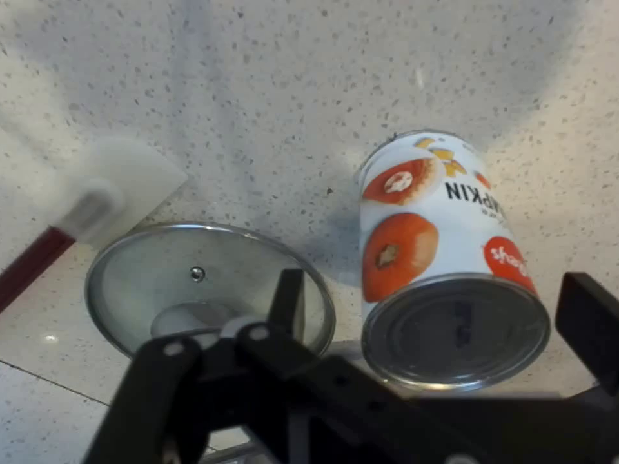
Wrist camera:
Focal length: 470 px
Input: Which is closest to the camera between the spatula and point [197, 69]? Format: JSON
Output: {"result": "point [197, 69]"}
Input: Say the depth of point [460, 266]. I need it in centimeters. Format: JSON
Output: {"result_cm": 16.4}
